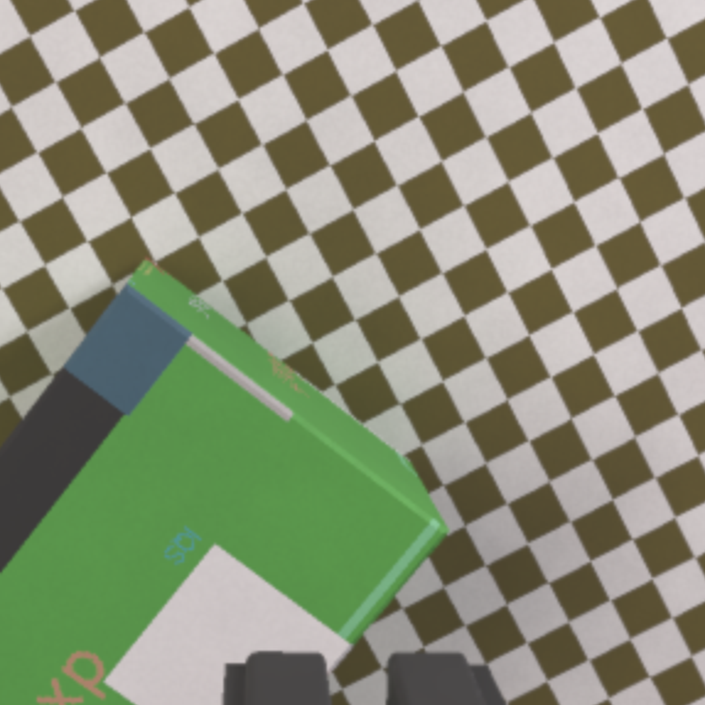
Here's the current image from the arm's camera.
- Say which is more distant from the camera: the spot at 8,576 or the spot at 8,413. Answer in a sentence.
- The spot at 8,413 is the farther one.
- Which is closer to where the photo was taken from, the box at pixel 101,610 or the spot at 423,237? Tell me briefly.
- The box at pixel 101,610, by the look of it.
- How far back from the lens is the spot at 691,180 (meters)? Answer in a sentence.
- I'd estimate 0.219 m.
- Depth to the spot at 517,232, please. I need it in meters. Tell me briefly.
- Looks like 0.217 m.
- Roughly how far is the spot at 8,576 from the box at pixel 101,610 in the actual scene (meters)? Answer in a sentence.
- It comes to 0.014 m.
